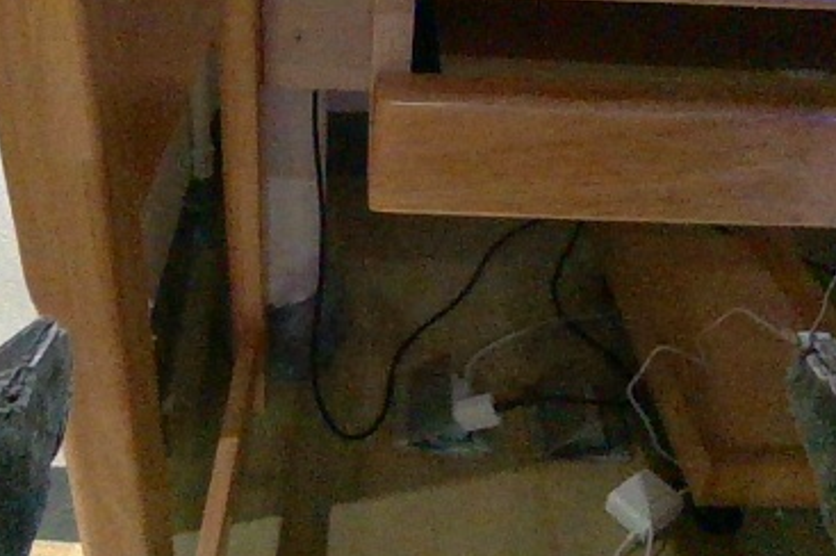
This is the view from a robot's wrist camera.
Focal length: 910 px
Distance between end-effector fingertips and the desk leg at (x=58, y=105) in inches? Answer in a sentence.
The distance separating the desk leg at (x=58, y=105) from the fingertips is 9.7 in.
